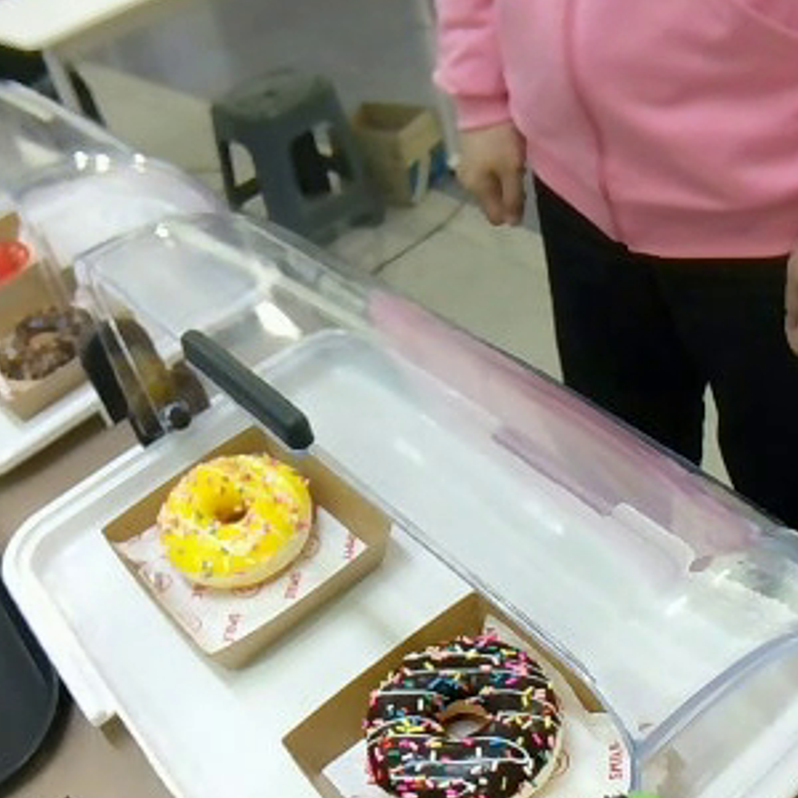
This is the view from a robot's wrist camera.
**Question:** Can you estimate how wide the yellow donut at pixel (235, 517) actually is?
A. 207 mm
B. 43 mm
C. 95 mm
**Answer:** C

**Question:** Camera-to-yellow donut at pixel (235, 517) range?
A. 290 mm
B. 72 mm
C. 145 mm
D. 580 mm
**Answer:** D

